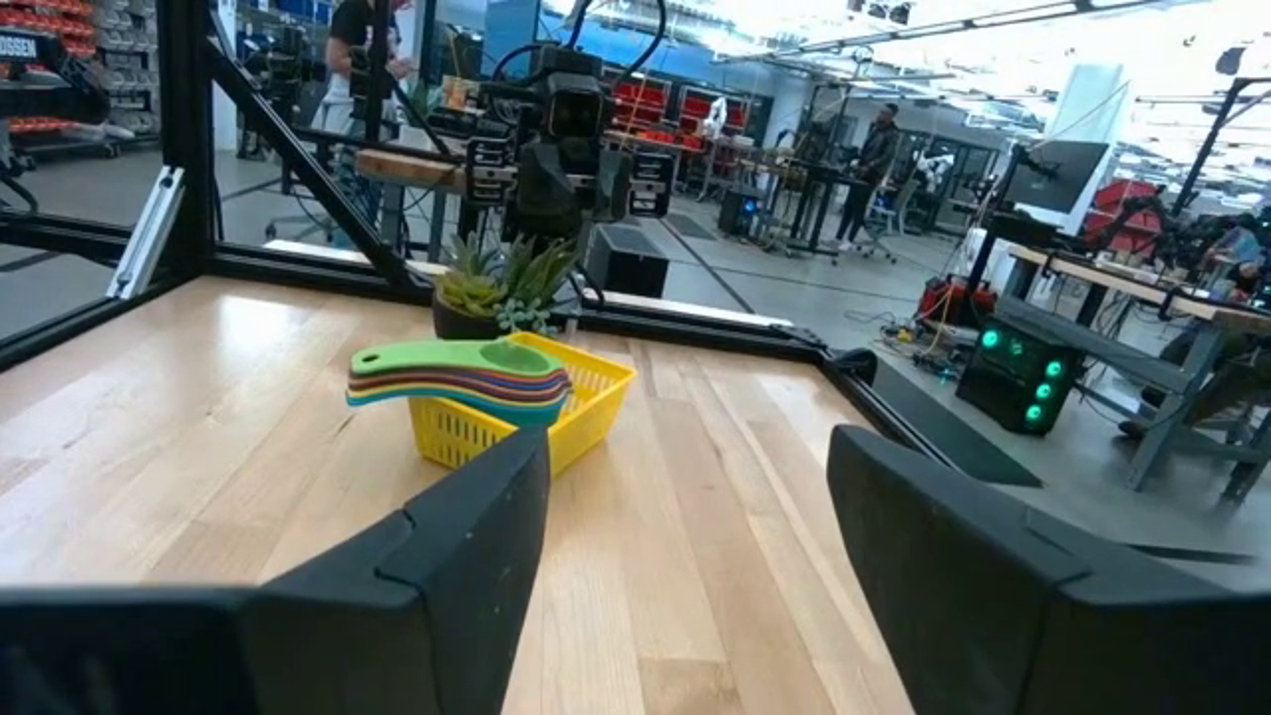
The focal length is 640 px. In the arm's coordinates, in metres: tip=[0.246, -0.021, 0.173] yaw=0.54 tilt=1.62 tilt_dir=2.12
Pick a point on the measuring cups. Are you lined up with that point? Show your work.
Measuring cups: pixel (461, 374)
Going straight down, the gripper lands: below the picture
Error right in the picture: about -0.100 m
Error up in the picture: about 0.283 m
Picture right, in the arm's axes = (cos(yaw), sin(yaw)) = (cos(0.54), sin(0.54)) = (0.858, 0.514)
Picture up, in the arm's axes = (-sin(yaw), cos(yaw)) = (-0.514, 0.858)
Move = error right * picture right + error up * picture up = -0.100 * (0.858, 0.514) + 0.283 * (-0.514, 0.858) = (-0.231, 0.191) m
Goal = tip + move = (0.246, -0.021) + (-0.231, 0.191) = (0.015, 0.170) m
Length of the move = sqrt((-0.231)^2 + 0.191^2) = 0.300 m
Lined up (within 0.02 m)? 0.300 >= 0.02, so no
